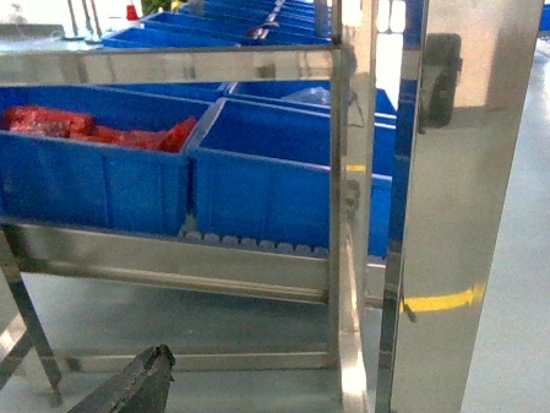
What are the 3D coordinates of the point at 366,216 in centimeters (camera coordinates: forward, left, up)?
(76.2, -14.4, -1.6)

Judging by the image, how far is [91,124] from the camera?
1.173 m

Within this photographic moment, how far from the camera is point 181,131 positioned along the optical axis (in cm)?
112.4

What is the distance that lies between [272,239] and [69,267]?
15.06 inches

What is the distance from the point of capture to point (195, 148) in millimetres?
878

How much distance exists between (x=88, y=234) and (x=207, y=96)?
546mm

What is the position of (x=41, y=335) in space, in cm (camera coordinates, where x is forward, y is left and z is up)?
(90.2, 41.9, -23.3)

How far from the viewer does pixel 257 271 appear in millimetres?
921

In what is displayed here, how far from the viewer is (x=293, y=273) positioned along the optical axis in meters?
0.917

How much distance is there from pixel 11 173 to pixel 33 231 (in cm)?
10.9

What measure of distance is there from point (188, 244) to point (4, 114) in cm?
54.6

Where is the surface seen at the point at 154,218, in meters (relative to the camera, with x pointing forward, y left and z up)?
(0.945, 0.224, -0.025)

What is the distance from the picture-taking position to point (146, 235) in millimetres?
906

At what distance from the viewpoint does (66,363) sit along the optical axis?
97.4cm

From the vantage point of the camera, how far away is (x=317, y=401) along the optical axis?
36.55 inches

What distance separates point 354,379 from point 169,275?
403 millimetres

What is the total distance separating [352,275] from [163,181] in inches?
14.83

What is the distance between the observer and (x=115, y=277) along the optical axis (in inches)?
37.38
